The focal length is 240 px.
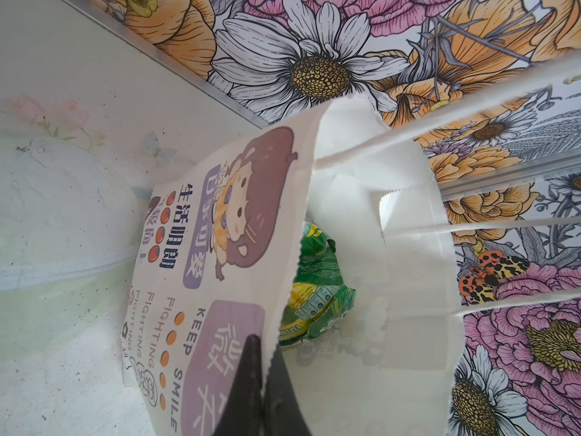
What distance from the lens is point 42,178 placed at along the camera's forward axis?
214mm

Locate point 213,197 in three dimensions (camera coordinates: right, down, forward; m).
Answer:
(-0.052, -0.013, 0.158)

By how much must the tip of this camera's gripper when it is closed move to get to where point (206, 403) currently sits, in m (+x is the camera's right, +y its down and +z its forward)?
(-0.024, 0.025, 0.007)

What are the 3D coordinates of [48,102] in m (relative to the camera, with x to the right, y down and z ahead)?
(-0.257, -0.114, 0.227)

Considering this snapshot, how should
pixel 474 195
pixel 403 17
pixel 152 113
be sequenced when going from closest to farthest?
pixel 152 113
pixel 403 17
pixel 474 195

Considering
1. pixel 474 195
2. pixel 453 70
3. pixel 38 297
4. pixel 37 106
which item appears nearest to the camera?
pixel 38 297

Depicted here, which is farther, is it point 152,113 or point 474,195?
point 474,195

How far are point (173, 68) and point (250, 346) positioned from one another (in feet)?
1.372

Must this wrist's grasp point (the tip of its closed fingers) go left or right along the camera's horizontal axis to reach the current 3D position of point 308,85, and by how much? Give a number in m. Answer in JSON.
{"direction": "right", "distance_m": 0.042}

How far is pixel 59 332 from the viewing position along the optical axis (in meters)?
0.207

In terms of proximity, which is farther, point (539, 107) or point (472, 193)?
point (472, 193)

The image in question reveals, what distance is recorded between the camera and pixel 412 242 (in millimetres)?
241

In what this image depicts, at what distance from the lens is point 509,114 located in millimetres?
521

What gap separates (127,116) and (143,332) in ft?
0.825

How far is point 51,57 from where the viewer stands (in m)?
0.234

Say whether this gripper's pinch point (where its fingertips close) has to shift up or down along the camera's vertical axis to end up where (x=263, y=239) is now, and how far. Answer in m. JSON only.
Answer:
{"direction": "up", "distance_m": 0.039}

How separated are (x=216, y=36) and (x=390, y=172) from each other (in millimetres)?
315

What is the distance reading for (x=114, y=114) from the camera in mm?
275

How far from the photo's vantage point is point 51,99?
0.229 m

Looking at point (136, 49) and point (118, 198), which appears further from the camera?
point (136, 49)

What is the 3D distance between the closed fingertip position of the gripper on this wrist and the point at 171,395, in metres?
0.071

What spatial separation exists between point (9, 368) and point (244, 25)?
0.436 metres

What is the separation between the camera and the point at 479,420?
65.6 centimetres

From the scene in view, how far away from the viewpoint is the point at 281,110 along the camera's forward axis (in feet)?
1.595

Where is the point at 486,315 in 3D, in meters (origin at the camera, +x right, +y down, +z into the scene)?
(0.486, 0.228, 0.685)

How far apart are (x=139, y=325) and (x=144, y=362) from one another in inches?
1.22

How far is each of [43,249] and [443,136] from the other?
2.308 feet
